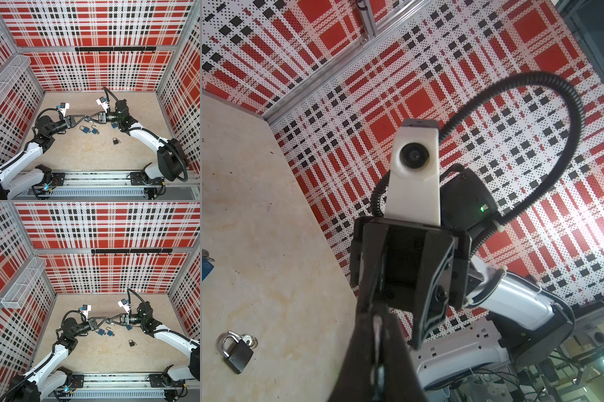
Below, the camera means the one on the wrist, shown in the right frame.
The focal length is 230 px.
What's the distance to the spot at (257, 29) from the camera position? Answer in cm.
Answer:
50.9
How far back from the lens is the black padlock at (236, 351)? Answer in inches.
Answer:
11.9
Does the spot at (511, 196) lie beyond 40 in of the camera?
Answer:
no
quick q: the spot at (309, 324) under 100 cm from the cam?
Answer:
yes
